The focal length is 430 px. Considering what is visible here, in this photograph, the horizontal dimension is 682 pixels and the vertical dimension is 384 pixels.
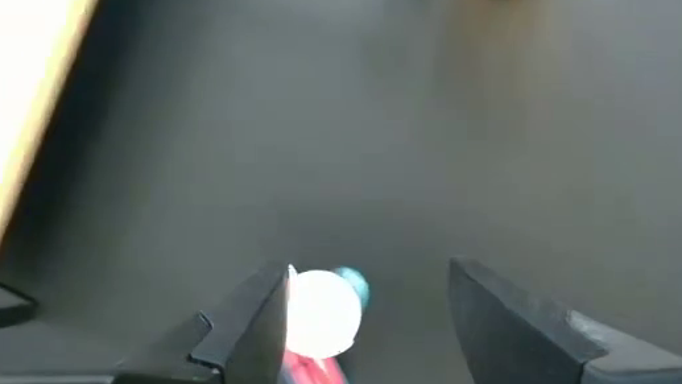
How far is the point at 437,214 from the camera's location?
19.5 centimetres

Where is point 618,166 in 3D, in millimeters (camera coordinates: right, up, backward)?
(121, 11, -187)

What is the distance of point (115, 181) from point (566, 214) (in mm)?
215

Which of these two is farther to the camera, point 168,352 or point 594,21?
point 594,21

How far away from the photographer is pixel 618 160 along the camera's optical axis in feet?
0.615

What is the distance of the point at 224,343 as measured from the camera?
0.204 feet

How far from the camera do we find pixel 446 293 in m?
0.190

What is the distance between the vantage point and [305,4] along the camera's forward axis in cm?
21.2

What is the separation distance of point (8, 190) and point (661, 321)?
0.942 feet

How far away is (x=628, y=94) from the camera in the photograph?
0.189m

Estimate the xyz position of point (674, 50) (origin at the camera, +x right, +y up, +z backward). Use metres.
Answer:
(0.145, 0.061, -0.188)

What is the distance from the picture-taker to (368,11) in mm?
208

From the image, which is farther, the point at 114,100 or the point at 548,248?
the point at 114,100

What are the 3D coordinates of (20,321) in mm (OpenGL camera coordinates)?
(-160, -65, -208)

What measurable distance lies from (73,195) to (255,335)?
193mm

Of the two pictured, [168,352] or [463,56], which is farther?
[463,56]

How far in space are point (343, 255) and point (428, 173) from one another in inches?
2.12

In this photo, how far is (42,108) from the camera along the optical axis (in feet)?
0.623

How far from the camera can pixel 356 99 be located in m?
0.205

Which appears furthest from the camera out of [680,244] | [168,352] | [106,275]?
[106,275]

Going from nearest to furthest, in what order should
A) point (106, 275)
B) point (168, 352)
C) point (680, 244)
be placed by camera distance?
1. point (168, 352)
2. point (680, 244)
3. point (106, 275)

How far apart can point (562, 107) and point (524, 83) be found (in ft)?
0.065

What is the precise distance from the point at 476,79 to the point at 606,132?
0.061 metres
